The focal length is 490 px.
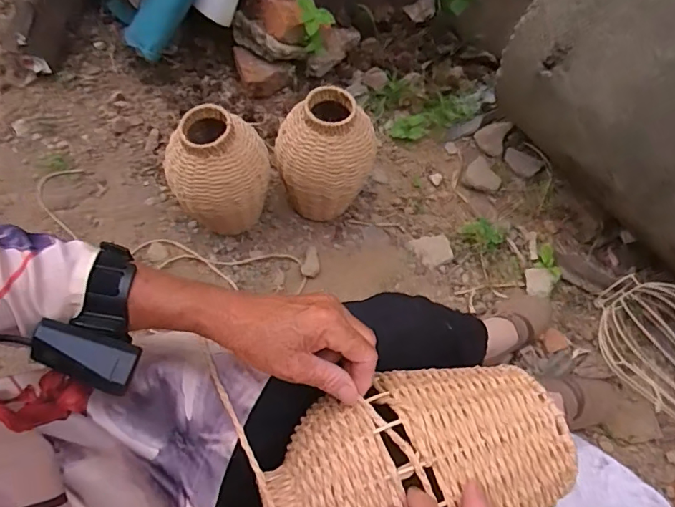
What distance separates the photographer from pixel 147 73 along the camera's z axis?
1155mm

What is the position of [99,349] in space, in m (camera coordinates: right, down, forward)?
(-0.165, 0.067, 0.328)

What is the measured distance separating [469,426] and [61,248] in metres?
0.327

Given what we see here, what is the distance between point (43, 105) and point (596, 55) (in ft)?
3.633

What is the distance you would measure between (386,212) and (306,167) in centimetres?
26.2

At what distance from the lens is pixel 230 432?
15.50 inches

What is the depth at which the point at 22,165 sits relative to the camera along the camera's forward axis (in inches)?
41.30

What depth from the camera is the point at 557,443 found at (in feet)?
1.293

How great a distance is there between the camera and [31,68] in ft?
3.614

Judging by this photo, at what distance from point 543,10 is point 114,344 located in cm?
82.5

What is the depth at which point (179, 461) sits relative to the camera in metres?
0.362

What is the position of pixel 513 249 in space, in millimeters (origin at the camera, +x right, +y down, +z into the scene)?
(356, -6, 1017)

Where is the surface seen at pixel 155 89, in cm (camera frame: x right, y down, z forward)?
(-42.5, -37.9, 114.4)

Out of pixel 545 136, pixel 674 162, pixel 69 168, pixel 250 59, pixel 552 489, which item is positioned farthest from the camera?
pixel 250 59

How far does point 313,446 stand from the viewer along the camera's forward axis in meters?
0.372

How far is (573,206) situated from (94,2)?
3.989 feet

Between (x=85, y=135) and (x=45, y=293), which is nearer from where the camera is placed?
(x=45, y=293)

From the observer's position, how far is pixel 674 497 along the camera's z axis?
32.17 inches

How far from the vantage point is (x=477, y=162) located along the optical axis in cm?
110.2

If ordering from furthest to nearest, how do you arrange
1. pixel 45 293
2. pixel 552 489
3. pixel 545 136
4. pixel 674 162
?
pixel 545 136, pixel 674 162, pixel 552 489, pixel 45 293

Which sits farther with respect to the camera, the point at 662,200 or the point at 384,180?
the point at 384,180

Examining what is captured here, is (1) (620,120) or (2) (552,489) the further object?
(1) (620,120)

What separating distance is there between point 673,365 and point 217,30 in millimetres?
1146
